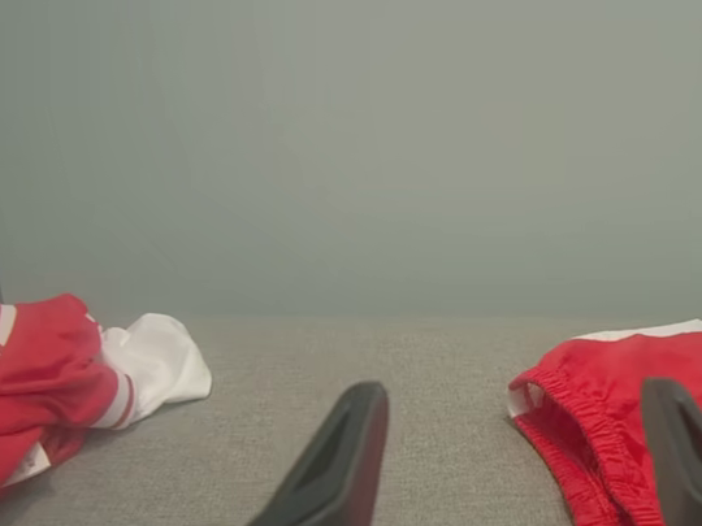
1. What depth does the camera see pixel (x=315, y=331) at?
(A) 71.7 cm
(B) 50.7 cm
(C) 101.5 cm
B
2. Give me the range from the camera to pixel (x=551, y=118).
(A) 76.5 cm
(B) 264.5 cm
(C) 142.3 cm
A
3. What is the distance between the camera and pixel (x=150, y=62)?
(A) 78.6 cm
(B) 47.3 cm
A
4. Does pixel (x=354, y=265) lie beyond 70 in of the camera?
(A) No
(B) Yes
A
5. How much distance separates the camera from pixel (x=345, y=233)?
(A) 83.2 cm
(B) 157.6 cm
A
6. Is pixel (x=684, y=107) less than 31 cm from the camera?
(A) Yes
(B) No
B
